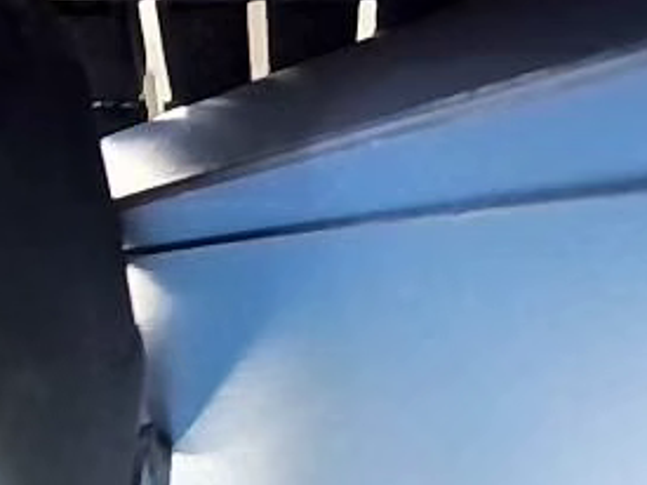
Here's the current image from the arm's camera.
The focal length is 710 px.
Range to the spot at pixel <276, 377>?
Maybe 8.7 centimetres.

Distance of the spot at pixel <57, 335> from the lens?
It's 6.5 centimetres away.

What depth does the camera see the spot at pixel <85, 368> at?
It's about 7.0 centimetres away.

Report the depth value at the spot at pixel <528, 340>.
About 6.4 centimetres.

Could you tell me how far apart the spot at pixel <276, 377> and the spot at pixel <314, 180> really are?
roughly 3.1 centimetres

